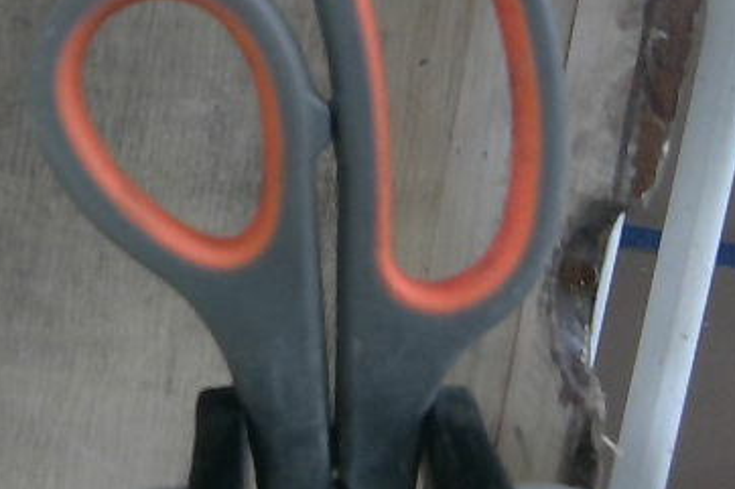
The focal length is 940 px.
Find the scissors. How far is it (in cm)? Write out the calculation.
Location: (333, 475)
Opposite edges: (189, 303), (561, 86)
Apparent size = √((561 − 189)² + (303 − 86)²) = 431 px
Physical size ≈ 6.8 cm
Depth = focal length × physical size / apparent size = 940 × 6.8 / 431 = 14.8 cm
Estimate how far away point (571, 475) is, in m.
0.191
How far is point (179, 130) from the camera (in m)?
0.238
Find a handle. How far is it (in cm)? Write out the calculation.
Location: (407, 327)
Opposite edges: (340, 192), (563, 177)
Apparent size = √((563 − 340)² + (192 − 177)²) = 224 px
Physical size ≈ 3.7 cm
Depth = focal length × physical size / apparent size = 940 × 3.7 / 224 = 15.5 cm
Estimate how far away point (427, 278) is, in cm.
25.0
